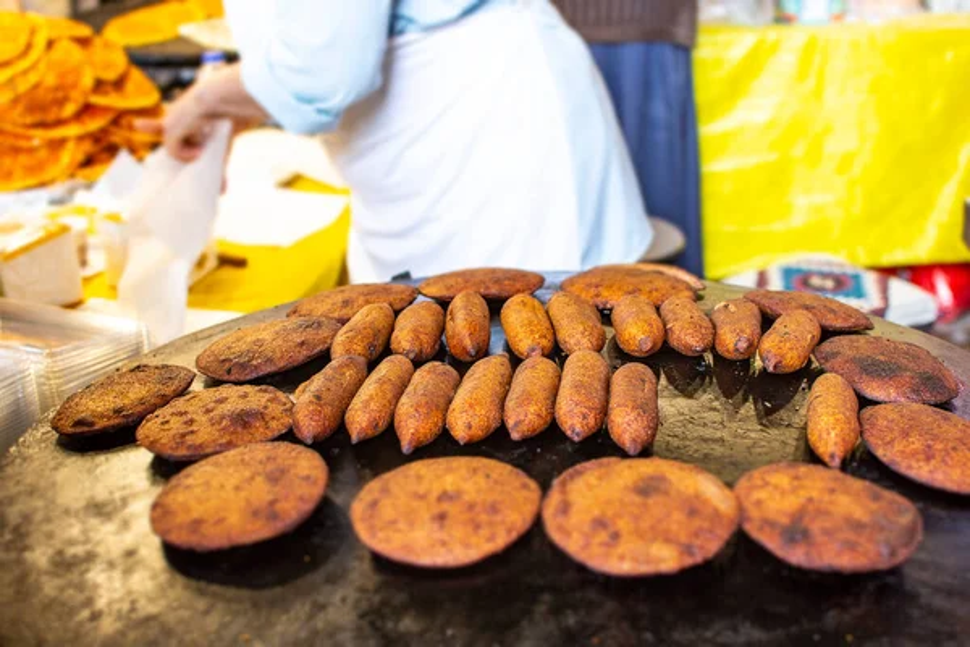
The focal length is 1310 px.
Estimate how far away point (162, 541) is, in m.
0.74
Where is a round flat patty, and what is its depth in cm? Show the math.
Position in the image: (639, 515)
Endpoints: (542, 513), (738, 518)
Size in the image = sqrt((738 - 542)^2 + (518 - 513)^2) = 196 px
Real size: about 11.0 cm
Distance = focal length * real size / size in the image = 1310 * 11.0 / 196 = 73.5 cm
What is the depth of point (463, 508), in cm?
74.0
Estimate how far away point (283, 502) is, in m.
0.74
